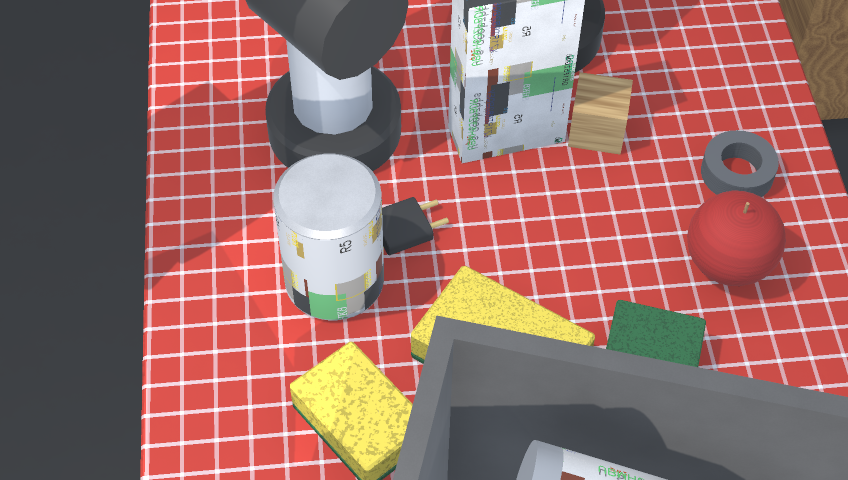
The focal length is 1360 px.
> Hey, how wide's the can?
About 71 mm
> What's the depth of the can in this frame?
About 909 mm
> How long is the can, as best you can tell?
About 124 mm
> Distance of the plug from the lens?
About 1029 mm
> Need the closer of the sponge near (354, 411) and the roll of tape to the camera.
The sponge
